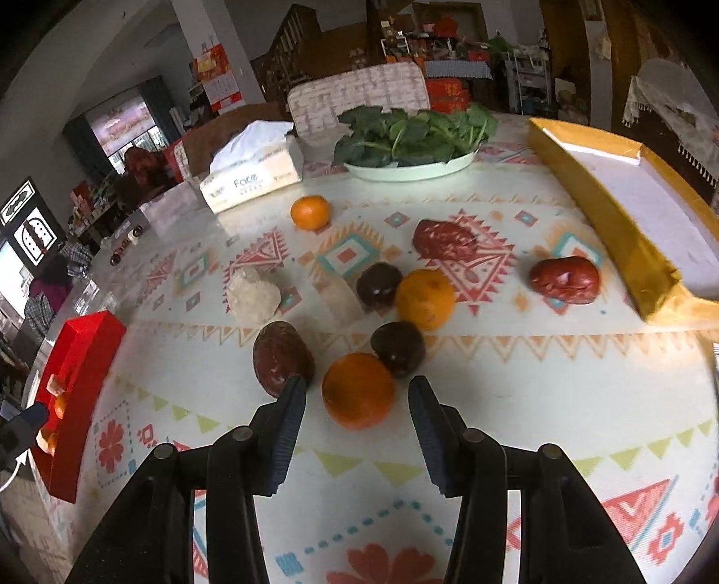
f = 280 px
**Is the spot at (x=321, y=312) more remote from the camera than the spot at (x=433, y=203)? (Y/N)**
N

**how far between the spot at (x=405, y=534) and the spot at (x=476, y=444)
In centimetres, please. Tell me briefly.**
Around 6.2 cm, point to point.

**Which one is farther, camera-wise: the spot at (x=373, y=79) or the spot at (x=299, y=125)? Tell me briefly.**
Probably the spot at (x=299, y=125).

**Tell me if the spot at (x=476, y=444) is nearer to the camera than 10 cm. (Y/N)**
Y

